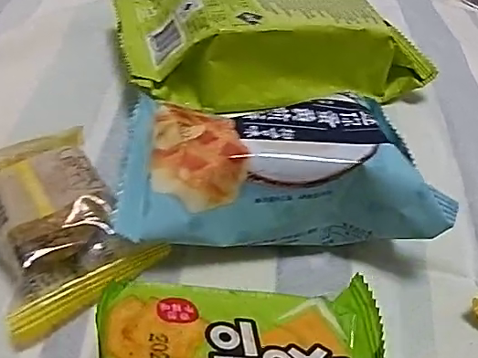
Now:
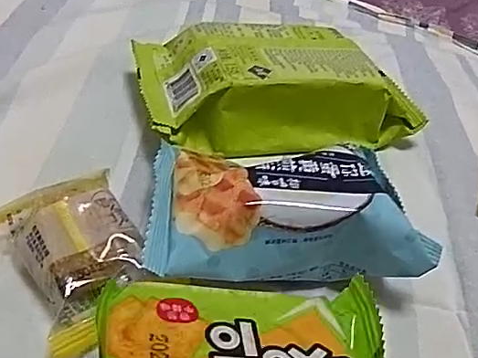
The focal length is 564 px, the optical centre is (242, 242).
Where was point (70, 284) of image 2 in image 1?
[32, 253]
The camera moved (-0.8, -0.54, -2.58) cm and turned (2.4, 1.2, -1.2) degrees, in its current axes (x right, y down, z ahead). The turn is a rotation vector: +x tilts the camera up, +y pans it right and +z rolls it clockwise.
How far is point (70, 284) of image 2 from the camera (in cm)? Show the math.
Same point in image 1: (32, 253)
Lens distortion: too large to triangulate
Estimated depth ≈ 18.1 cm
